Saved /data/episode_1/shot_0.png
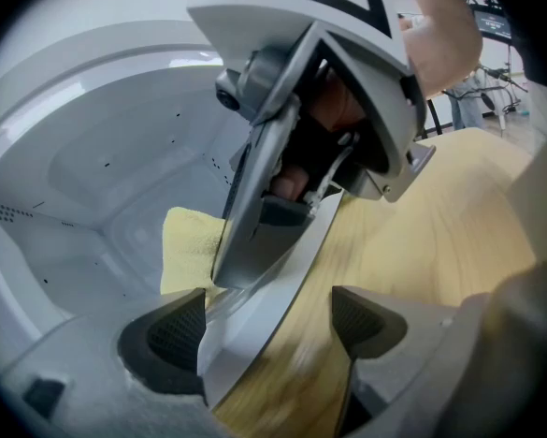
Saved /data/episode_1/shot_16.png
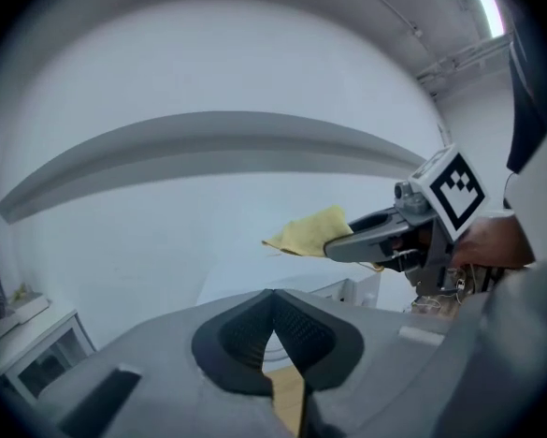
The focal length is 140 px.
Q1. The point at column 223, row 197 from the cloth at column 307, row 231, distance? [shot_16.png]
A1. Best guess: 43.2cm.

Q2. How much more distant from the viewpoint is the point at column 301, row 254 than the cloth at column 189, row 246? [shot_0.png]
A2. It's 2.7cm farther away.

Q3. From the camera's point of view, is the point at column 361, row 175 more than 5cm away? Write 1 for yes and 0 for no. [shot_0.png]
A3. 1

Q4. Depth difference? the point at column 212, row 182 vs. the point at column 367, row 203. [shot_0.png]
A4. Approximately 15.8cm.

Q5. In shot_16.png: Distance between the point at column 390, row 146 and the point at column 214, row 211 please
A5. Approximately 100.0cm.

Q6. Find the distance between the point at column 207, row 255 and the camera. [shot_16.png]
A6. Its depth is about 51.1cm.

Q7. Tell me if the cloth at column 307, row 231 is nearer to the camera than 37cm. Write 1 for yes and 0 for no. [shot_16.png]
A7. 1

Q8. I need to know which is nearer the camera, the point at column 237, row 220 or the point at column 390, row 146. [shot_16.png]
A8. It's the point at column 237, row 220.

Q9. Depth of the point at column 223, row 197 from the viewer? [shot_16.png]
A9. About 52.7cm from the camera.

